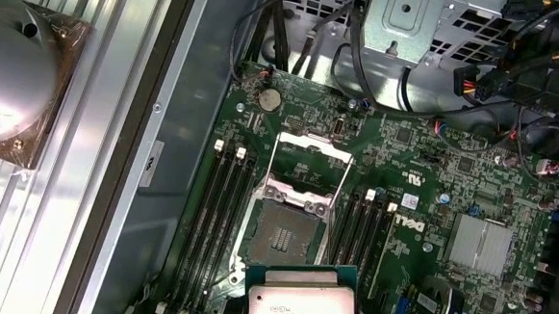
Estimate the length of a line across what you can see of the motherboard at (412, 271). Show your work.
Actual size ≈ 30.9 cm
Edge pixels: (189, 199), (536, 311)
Size in the image = √((536 - 189)² + (311 - 199)²) = 365 px
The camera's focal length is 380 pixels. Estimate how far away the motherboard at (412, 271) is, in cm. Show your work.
Depth = focal length × actual size / size in the image = 380 × 30.9 / 365 = 32.2 cm
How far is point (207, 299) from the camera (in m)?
0.333
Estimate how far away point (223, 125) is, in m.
0.348
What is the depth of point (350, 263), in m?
0.327
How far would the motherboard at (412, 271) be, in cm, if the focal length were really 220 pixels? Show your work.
Depth = focal length × actual size / size in the image = 220 × 30.9 / 365 = 18.6 cm
